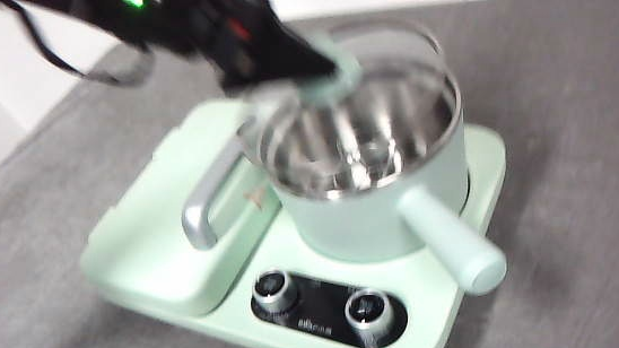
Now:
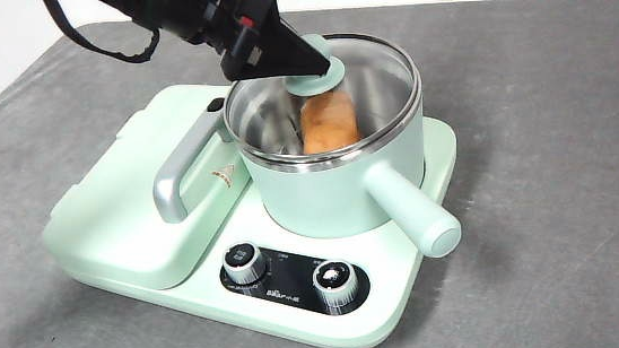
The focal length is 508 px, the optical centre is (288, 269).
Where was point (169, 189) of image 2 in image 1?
[198, 216]
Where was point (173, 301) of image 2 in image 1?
[206, 328]
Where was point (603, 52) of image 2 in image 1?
out of view
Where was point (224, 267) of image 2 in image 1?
[254, 296]
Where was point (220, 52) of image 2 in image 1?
moved
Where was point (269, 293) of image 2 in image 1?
[301, 323]
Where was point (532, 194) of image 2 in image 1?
[593, 208]
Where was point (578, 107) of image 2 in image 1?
out of view
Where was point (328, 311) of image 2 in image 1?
[362, 344]
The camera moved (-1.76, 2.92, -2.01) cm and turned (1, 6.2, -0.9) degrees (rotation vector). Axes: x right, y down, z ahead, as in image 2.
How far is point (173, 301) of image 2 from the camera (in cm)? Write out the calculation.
Same point in image 1: (206, 328)
Lens distortion: small
Without the rotation = (206, 328) rotated by (-1, -6.2, 0.9) degrees = (147, 337)
Shift in y = 337 - 301 = 36 px
Pixels from centre = 337 - 269 = 68 px
Depth = (focal length * move down - pixels from centre * move ahead) / shift = (508 * 2.92 - 68 * (-2.01)) / 36 = (1483.36 - (-136.68)) / 36 = 1620.04 / 36 = 45.0 cm
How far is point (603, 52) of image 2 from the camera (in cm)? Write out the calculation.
Same point in image 1: out of view, so can't triangulate
Depth: about 56.6 cm
